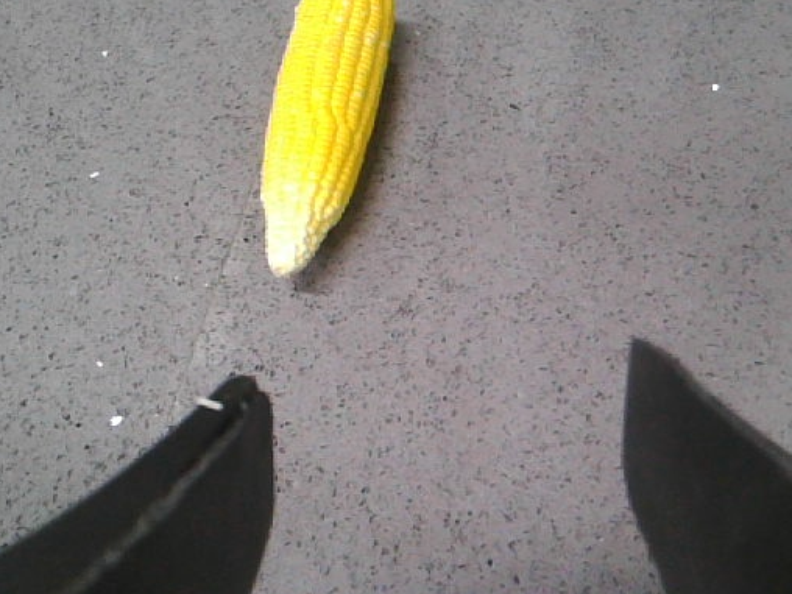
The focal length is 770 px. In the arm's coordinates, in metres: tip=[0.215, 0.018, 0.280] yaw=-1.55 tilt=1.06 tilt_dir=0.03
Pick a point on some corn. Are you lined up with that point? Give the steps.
Corn: at (326, 97)
Where the gripper would land, going straight down: below the picture
Gap right in the picture: about -0.058 m
Gap up in the picture: about 0.214 m
Picture right, in the arm's axes = (cos(yaw), sin(yaw)) = (cos(-1.55), sin(-1.55)) = (0.021, -1.000)
Picture up, in the arm's axes = (-sin(yaw), cos(yaw)) = (1.000, 0.021)
Move = gap right * picture right + gap up * picture up = -0.058 * (0.021, -1.000) + 0.214 * (1.000, 0.021) = (0.213, 0.062) m
Target = tip + move = (0.215, 0.018) + (0.213, 0.062) = (0.428, 0.080) m
Distance to move = sqrt(0.213^2 + 0.062^2) = 0.222 m
Lined up (within 0.02 m)? 0.222 >= 0.02, so no
